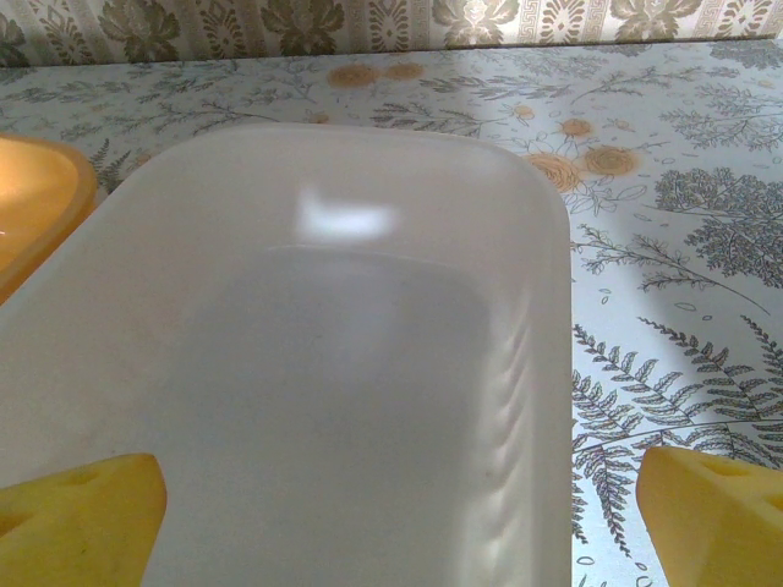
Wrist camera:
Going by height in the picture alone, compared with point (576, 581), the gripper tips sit higher.
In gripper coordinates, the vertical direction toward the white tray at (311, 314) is down.
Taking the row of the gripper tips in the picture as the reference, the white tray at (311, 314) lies above it.
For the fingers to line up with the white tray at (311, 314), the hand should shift 1.5 inches to the left.
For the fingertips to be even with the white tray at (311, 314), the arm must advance 4.7 inches.
